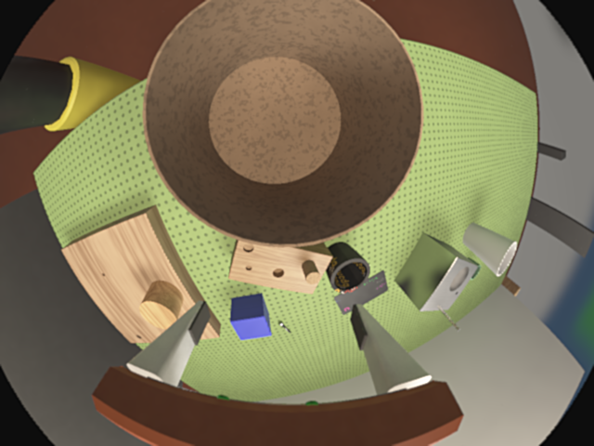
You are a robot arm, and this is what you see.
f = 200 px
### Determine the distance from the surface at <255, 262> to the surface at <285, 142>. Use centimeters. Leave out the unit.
12

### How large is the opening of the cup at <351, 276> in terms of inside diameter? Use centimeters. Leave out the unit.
4

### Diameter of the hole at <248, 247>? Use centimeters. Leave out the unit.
1

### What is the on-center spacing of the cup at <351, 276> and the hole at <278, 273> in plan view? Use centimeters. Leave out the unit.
8

